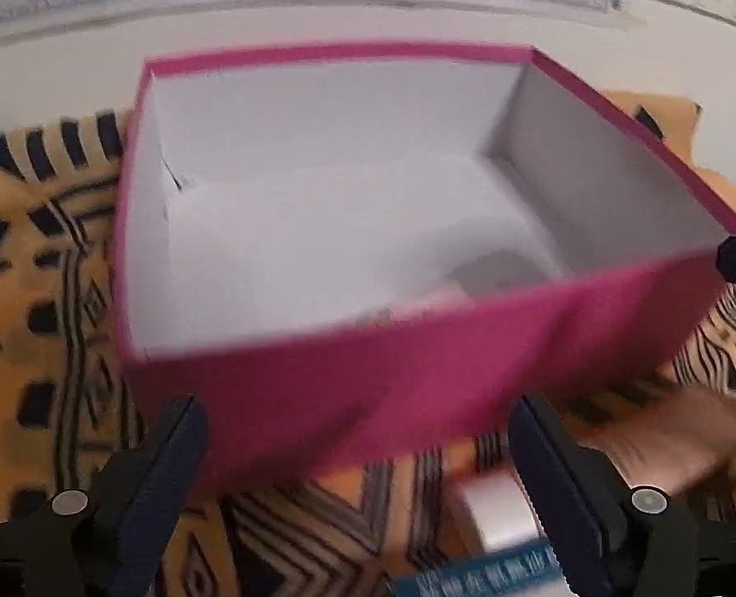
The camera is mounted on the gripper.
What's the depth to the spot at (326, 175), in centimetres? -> 37.8 cm.
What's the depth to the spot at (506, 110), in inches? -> 15.3 in.
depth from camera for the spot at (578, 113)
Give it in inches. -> 12.8 in.
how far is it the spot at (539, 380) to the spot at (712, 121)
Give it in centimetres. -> 58.0 cm.
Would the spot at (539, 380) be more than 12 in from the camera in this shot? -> Nope.
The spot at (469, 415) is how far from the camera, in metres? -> 0.216 m.
